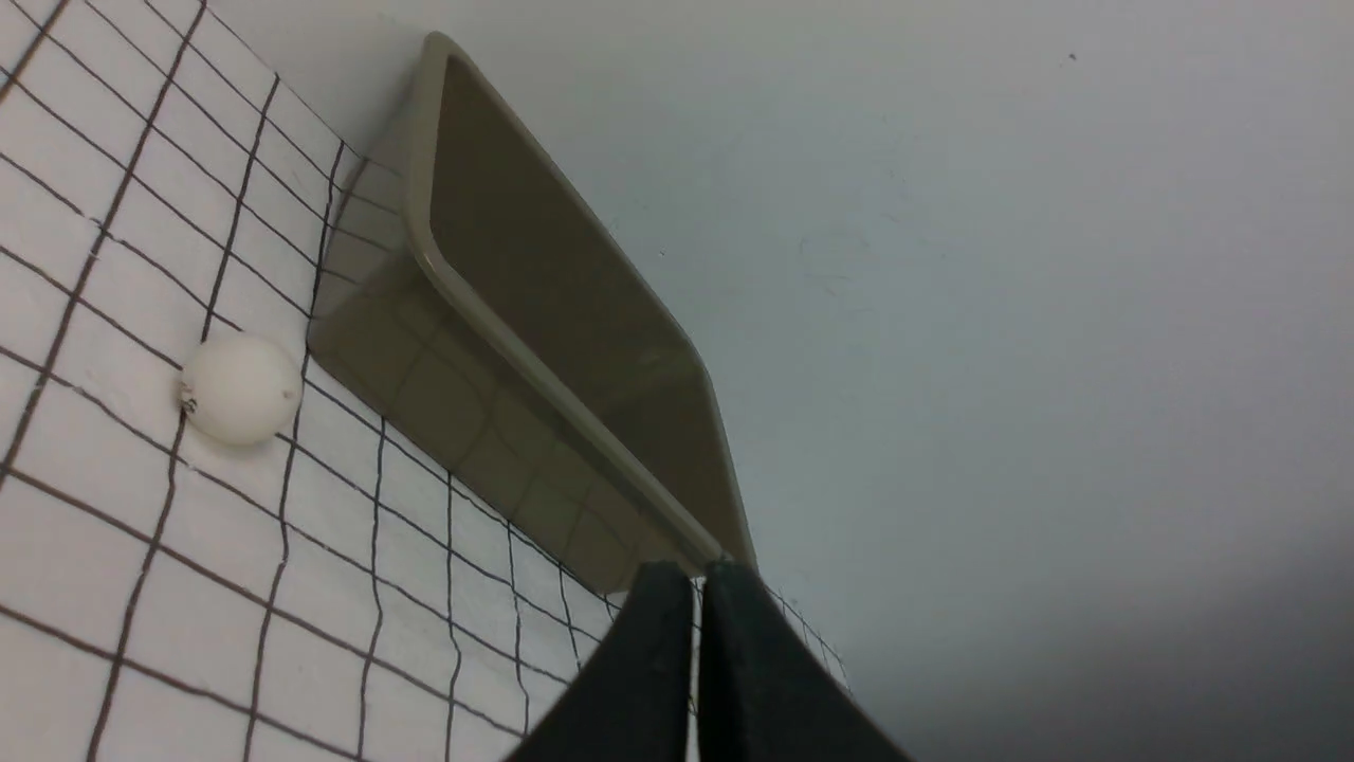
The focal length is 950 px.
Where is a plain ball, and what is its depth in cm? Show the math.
Position in the image: (241, 377)
Opposite edges: (206, 434), (275, 343)
Apparent size = √((275 − 206)² + (434 − 343)²) = 114 px
True size ≈ 4.0 cm
Depth = focal length × true size ÷ apparent size = 950 × 4.0 ÷ 114 = 33.3 cm
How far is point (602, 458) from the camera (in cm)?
46.6
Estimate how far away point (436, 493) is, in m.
0.48
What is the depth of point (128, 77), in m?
0.42
